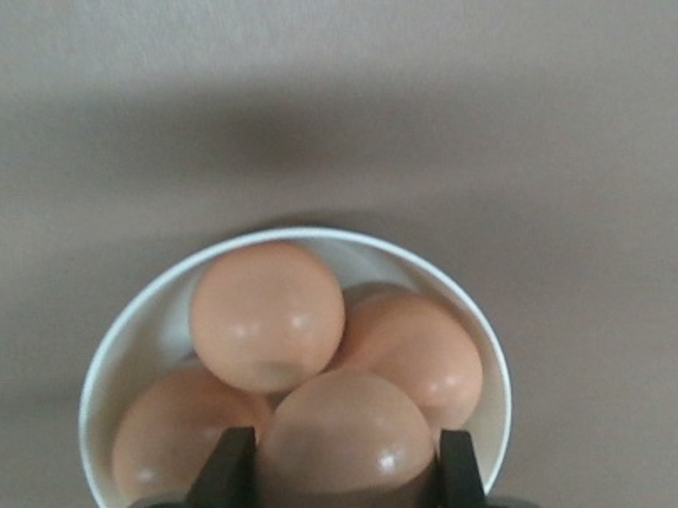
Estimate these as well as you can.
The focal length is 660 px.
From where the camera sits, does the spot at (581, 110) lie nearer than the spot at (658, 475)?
Yep.
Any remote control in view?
Nope.
